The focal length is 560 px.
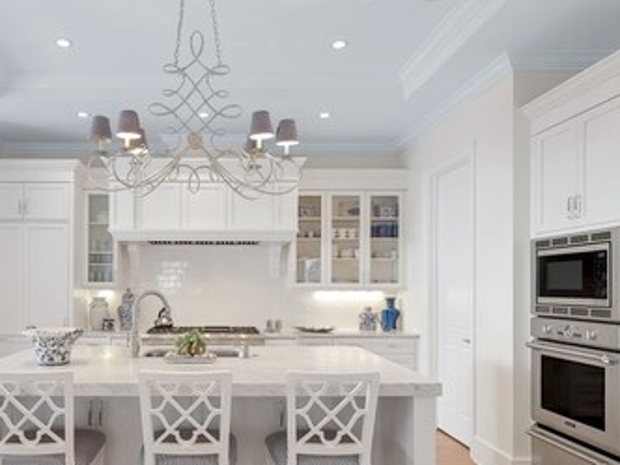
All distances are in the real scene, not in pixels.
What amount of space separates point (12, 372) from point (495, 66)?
12.0 ft

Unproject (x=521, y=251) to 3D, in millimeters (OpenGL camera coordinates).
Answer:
(1362, -146, -3984)

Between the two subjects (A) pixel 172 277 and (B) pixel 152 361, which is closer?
(B) pixel 152 361

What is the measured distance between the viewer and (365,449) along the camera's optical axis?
2383mm

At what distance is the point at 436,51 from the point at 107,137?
8.07ft

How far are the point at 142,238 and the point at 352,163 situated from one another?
94.0 inches

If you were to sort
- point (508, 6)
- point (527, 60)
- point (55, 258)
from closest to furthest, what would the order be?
point (508, 6) → point (527, 60) → point (55, 258)

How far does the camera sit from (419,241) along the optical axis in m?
5.63

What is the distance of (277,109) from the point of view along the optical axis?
16.2ft

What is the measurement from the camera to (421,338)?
5472 mm

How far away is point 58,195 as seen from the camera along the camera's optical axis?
5.00 meters

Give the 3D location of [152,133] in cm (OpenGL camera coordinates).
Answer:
(-155, 96, -538)

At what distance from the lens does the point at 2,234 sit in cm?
488

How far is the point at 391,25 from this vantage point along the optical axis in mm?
3850

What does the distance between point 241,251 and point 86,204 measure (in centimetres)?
164

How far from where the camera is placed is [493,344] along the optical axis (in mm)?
4151

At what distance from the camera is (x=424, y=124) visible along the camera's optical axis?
5.52 meters

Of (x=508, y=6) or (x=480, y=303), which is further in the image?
(x=480, y=303)

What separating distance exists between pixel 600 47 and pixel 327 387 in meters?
3.05

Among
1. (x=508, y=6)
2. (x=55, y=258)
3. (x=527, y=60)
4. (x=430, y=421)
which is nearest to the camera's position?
(x=430, y=421)

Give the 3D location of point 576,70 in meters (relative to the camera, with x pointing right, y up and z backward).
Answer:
(1.71, 1.05, -4.19)

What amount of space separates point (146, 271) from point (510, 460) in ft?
12.0

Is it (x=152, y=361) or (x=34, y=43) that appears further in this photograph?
(x=34, y=43)
